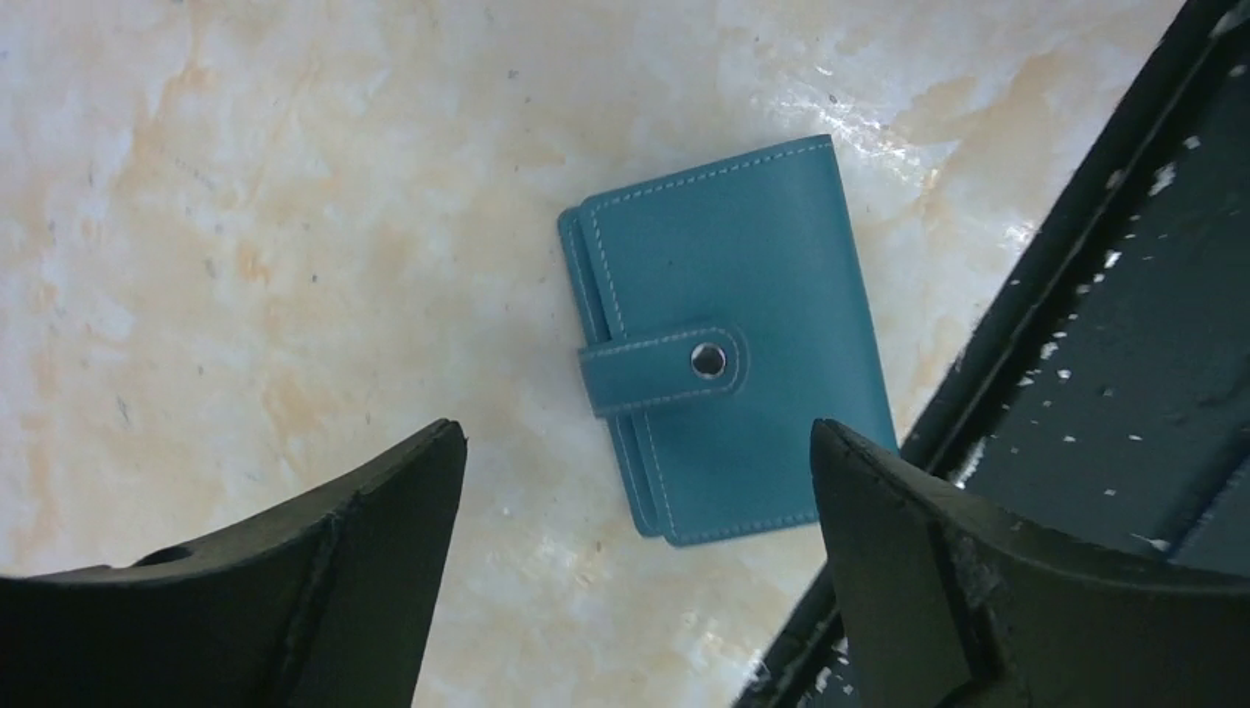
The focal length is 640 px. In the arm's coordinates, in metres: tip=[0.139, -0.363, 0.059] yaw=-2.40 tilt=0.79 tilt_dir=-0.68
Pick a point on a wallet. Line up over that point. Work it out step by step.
Wallet: at (727, 354)
Going straight down, the gripper lands at: (651, 412)
Gap right in the picture ≈ 0.021 m
Gap up in the picture ≈ 0.017 m
Picture right, in the arm's axes = (cos(yaw), sin(yaw)) = (cos(-2.40), sin(-2.40)) = (-0.737, -0.675)
Picture up, in the arm's axes = (-sin(yaw), cos(yaw)) = (0.675, -0.737)
Move = gap right · picture right + gap up · picture up = 0.021 · (-0.737, -0.675) + 0.017 · (0.675, -0.737) = (-0.004, -0.027) m
New position = tip + move = (0.139, -0.363) + (-0.004, -0.027) = (0.135, -0.390) m
Length of the move = √((-0.004)² + (-0.027)²) = 0.027 m
Lined up before the move (within 0.02 m)? 0.027 ≥ 0.02, so no
